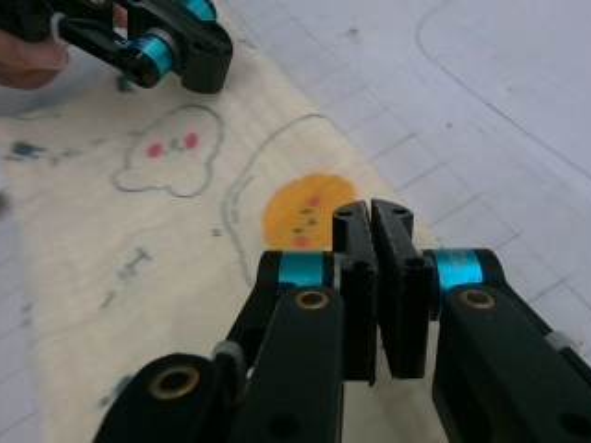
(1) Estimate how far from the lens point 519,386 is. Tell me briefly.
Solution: Approximately 4.8 cm.
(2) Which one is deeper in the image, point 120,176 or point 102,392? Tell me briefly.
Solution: Point 120,176 is the farther one.
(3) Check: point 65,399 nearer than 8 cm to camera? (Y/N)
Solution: N
